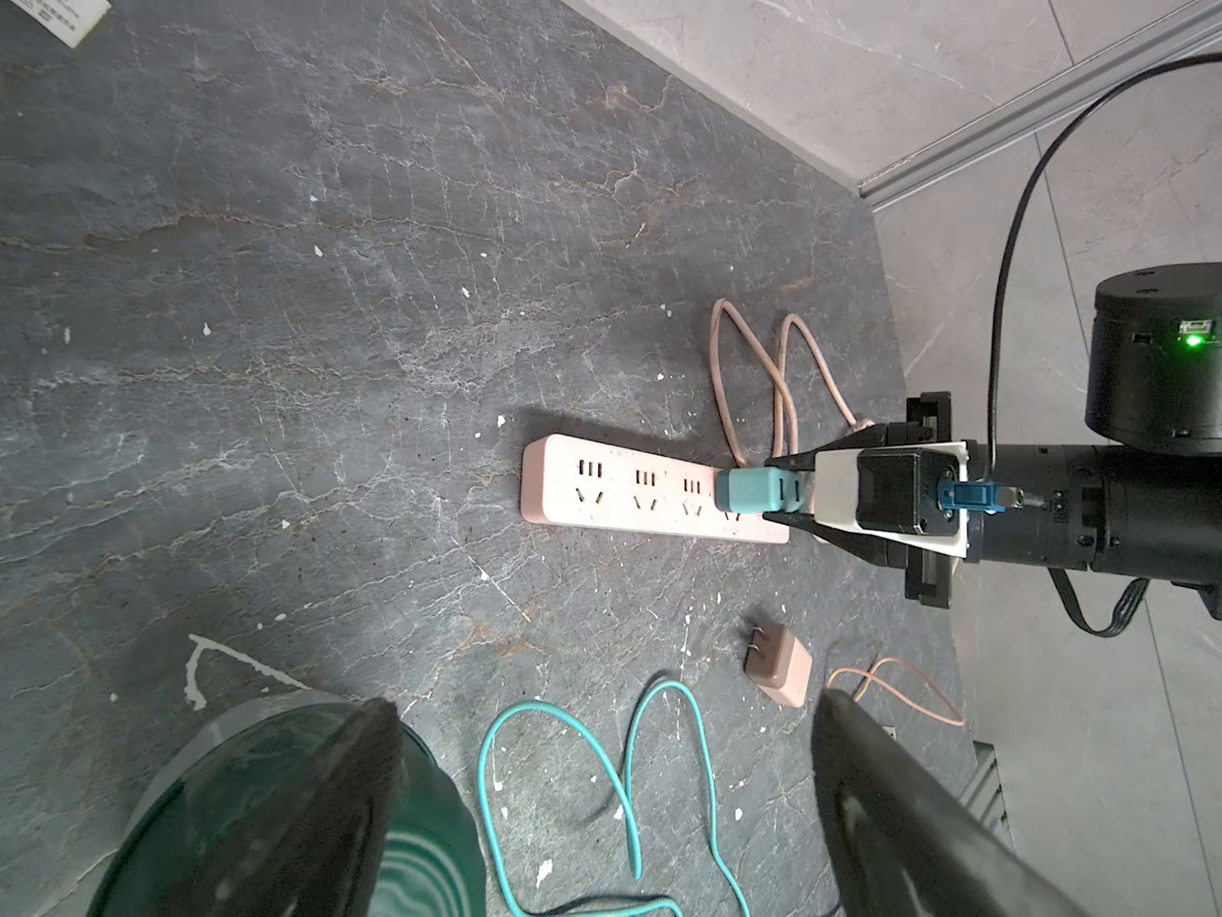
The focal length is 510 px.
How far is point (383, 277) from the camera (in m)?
0.26
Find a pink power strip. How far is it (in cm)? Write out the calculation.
Position in the image: (594, 485)
Endpoints: (653, 532), (659, 456)
Span in the image = √((659 - 653)² + (532 - 456)²) = 76 px
Real span ≈ 4.4 cm
Depth = focal length × real span / span in the image = 510 × 4.4 / 76 = 29.5 cm
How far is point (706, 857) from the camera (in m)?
0.33
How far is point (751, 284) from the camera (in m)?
0.48
